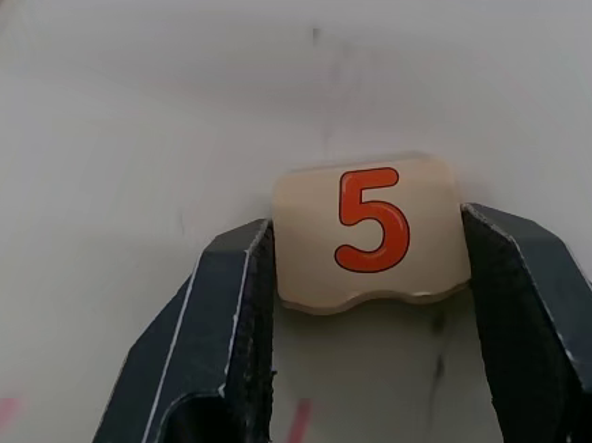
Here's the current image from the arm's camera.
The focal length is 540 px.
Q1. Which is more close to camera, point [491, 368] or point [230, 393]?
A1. Point [230, 393]

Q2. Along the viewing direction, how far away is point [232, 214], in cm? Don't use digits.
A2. Eleven centimetres

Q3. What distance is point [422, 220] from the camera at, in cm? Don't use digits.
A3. Ten centimetres

